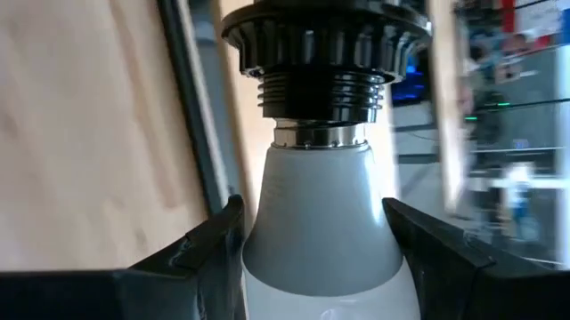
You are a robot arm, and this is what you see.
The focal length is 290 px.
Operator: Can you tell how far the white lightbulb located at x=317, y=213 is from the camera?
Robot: 3.1 in, roughly.
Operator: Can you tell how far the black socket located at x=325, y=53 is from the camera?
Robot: 2.8 in, roughly.
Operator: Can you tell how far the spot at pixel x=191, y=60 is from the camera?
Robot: 14.5 in, roughly.
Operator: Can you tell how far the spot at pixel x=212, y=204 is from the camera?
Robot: 15.6 in, roughly.
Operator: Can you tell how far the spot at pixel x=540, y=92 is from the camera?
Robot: 114.3 in, roughly.
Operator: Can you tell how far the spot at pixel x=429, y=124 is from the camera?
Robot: 114.2 in, roughly.
